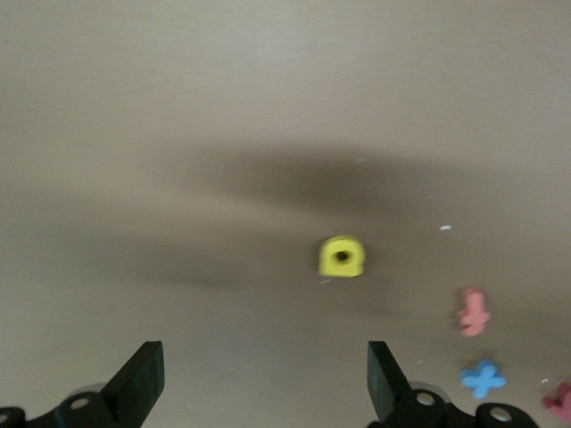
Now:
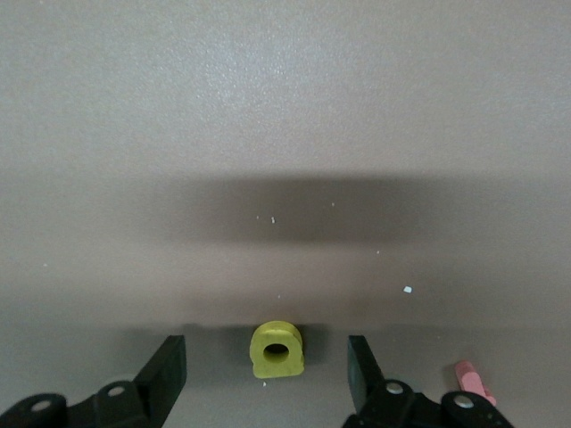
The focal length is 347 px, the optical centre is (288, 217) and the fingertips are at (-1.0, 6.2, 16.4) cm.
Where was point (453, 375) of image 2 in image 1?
[462, 296]
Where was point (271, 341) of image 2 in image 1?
[340, 248]
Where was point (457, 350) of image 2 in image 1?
[469, 277]
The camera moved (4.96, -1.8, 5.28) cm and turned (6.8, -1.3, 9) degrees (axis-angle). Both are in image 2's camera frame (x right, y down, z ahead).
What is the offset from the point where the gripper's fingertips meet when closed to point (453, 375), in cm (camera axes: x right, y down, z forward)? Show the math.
Match in image 1: (462, 296)
Lens distortion: small
Without the rotation = (462, 296) rotated by (-6.8, 1.3, -9) degrees = (491, 311)
Shift in y = 311 − 375 = -64 px
Pixels from centre = 311 − 217 = 94 px
Depth = (focal length × move down − pixels from centre × move ahead) ÷ shift = (347 × (-1.8) − 94 × 5.28) ÷ (-64) = (-624.6 − 496.32) ÷ (-64) = -1120.92 ÷ (-64) = 17.5 cm
Right of the camera ≈ 8.4 cm
Down from the camera ≈ 8.1 cm
From the fingertips = (right, down, depth) − fingertips = (8.4, 8.1, 17.5) − (-1.0, 6.2, 16.4) = (9.4, 1.9, 1.1) cm
Would closing now pinch that exact spot? no
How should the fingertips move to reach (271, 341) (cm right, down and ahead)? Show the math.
Match in image 1: (340, 248)
Lens distortion: small
Without the rotation = (340, 248) rotated by (-6.8, 1.3, -9) degrees = (357, 281)
Shift in x = 357 − 271 = 86 px
Pixels from centre = 357 − 288 = 69 px
Depth = (focal length × move right − pixels from centre × move ahead) ÷ shift = (347 × 4.96 − 69 × 5.28) ÷ 86 = (1721.12 − 364.32) ÷ 86 = 1356.8 ÷ 86 = 15.8 cm
Right of the camera = (x − centre x) × depth ÷ focal length = (271 − 288) × 15.8 ÷ 347 = -0.8 cm
Down from the camera = (y − centre y) × depth ÷ focal length = (341 − 217) × 15.8 ÷ 347 = 5.6 cm
From the fingertips = (right, down, depth) − fingertips = (-0.8, 5.6, 15.8) − (-1.0, 6.2, 16.4) = (0.2, -0.6, -0.6) cm
Would closing now pinch that exact spot? yes
